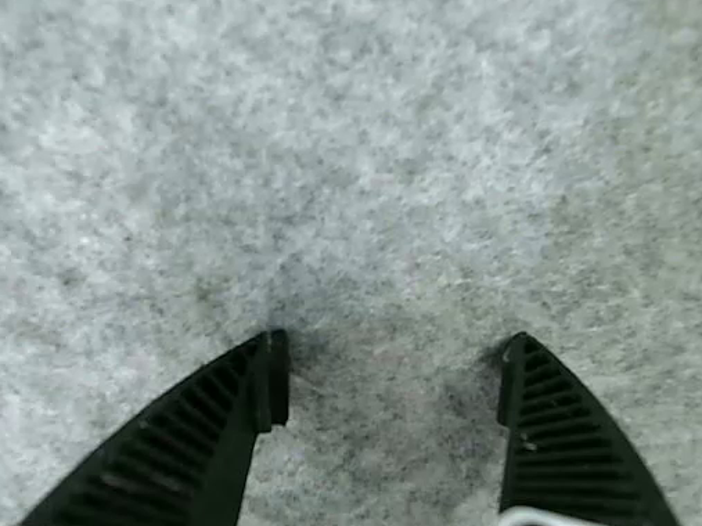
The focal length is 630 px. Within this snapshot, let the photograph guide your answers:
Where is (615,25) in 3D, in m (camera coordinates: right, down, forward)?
(0.050, -0.045, 0.123)

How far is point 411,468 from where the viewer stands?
16.5 centimetres

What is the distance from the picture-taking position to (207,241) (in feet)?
0.440

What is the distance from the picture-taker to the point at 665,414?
163mm

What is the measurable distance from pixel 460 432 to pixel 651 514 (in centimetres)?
7.7

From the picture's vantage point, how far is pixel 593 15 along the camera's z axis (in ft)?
0.399

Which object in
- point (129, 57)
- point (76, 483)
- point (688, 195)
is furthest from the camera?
point (688, 195)

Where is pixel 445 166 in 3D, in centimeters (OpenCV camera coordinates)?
(1.9, -2.0, 13.2)

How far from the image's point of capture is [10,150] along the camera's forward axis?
0.401 feet

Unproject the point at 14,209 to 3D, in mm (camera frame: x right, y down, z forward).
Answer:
(-70, -11, 127)

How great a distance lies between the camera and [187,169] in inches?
5.00

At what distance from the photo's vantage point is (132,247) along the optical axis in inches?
5.24

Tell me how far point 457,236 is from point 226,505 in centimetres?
7.2

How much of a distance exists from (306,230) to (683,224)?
0.268ft

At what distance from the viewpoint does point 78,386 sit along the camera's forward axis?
147 mm

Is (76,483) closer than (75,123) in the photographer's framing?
Yes

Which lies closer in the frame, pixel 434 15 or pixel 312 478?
pixel 434 15

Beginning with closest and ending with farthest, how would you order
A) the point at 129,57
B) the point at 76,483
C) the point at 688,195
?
the point at 76,483 < the point at 129,57 < the point at 688,195

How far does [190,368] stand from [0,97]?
71 millimetres

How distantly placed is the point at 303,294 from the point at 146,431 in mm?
53

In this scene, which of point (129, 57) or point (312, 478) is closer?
point (129, 57)

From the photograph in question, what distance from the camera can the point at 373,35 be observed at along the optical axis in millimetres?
119

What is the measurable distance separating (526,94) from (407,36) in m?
0.027
